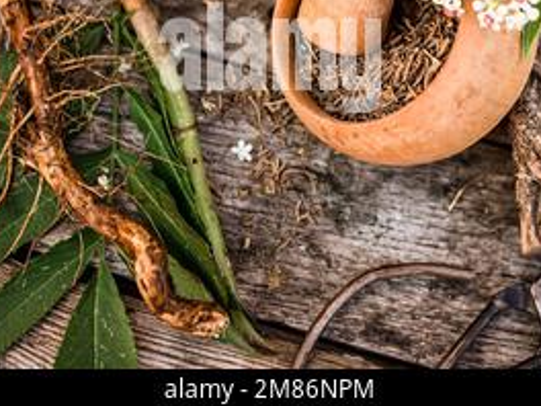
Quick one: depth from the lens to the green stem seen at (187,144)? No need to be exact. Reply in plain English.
The depth is 66 cm.
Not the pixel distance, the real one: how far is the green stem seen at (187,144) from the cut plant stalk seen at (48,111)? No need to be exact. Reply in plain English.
Just about 6 cm.
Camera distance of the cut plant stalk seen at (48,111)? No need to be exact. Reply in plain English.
I'd say 65 cm.
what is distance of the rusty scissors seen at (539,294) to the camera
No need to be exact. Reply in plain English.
About 67 cm from the camera.
